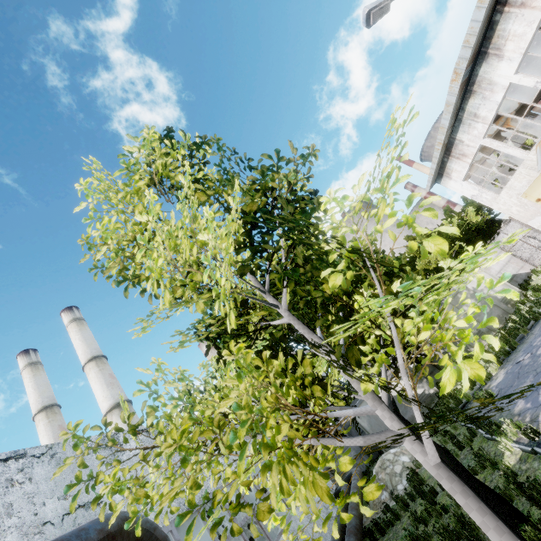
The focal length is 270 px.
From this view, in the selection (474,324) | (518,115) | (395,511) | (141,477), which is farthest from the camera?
(518,115)

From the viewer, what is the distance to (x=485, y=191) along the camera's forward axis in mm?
20197

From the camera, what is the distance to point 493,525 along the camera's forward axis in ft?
8.58

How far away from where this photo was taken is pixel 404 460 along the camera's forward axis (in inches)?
543

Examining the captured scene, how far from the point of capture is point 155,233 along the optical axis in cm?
458

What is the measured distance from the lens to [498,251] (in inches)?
933

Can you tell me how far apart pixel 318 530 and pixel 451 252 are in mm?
27198

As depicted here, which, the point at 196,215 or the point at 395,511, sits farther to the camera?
the point at 395,511

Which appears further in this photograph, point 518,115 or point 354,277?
point 518,115

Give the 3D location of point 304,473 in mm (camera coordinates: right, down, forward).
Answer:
(298, 1805, 2445)

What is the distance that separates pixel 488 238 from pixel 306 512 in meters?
31.7

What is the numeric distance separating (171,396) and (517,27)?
19.8 metres

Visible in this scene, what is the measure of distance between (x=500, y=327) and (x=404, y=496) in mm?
13235

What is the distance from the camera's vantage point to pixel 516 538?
2.52 metres

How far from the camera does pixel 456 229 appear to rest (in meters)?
2.21

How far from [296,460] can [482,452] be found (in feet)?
34.5

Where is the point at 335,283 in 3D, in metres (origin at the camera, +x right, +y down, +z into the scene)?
(0.65, 0.13, 2.77)

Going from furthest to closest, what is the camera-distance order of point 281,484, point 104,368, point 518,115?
point 104,368 > point 518,115 > point 281,484

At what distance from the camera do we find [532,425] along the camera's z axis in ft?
25.0

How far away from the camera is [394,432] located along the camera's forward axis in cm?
313

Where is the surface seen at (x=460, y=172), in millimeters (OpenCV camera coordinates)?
(14136, -7344, 20481)

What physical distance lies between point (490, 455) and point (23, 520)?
12.1 meters

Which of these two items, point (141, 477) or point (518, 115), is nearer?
point (141, 477)
